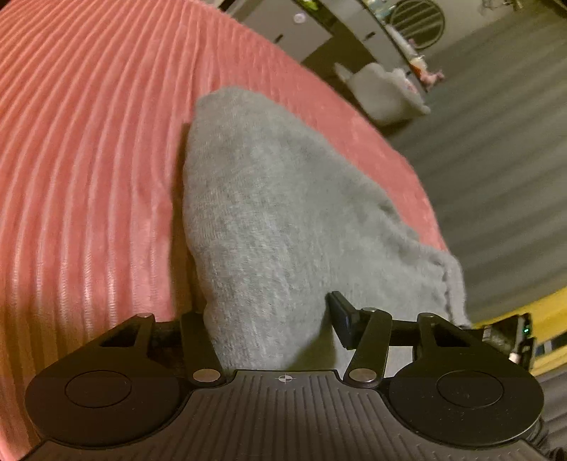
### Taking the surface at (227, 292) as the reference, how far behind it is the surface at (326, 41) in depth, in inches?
42.9 in.

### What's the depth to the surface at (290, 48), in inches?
46.7 in.

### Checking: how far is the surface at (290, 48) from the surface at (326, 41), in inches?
8.9 in.

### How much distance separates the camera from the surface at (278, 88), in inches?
13.1 in.

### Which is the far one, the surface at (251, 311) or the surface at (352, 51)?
The surface at (352, 51).

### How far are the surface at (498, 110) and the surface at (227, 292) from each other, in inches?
71.3 in.

